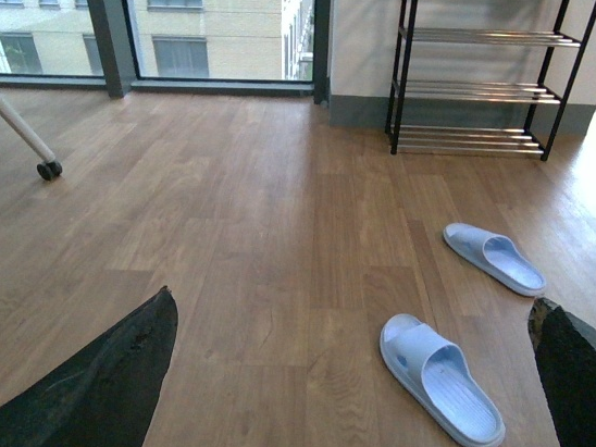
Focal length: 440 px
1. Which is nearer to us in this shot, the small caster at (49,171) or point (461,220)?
point (461,220)
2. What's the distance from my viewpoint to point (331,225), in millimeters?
1008 mm
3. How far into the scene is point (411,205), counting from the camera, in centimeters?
108.9 cm
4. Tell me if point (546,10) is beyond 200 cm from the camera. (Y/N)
N
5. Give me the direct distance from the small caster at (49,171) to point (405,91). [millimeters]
1059 mm
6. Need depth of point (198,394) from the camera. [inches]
25.5 in
